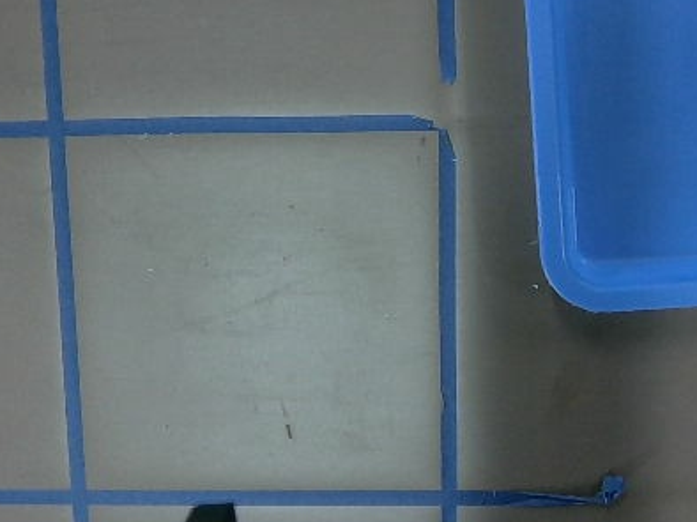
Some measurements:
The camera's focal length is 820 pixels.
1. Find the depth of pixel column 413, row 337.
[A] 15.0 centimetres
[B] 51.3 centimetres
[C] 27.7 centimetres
B
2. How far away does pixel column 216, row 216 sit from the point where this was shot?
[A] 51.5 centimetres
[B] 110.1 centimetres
A
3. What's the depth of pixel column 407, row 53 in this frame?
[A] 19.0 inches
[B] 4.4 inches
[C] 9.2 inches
A
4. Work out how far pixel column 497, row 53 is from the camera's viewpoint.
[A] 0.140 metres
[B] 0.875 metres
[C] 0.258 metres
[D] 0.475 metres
D
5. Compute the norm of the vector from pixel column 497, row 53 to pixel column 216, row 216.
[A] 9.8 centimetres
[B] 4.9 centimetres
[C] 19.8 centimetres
C
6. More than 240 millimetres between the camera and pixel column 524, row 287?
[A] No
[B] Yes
B
